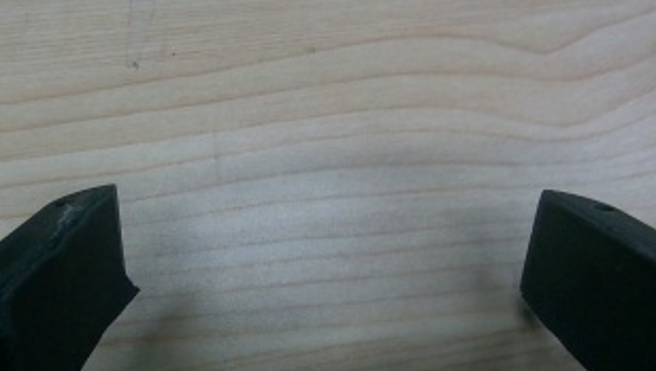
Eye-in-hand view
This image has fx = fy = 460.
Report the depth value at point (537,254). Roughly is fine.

3 inches

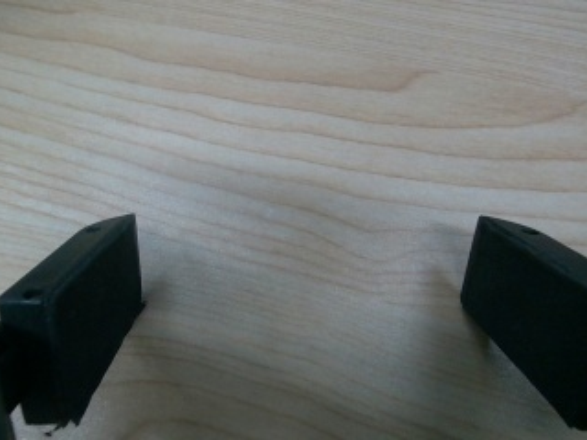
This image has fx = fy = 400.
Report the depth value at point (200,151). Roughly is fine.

5 inches

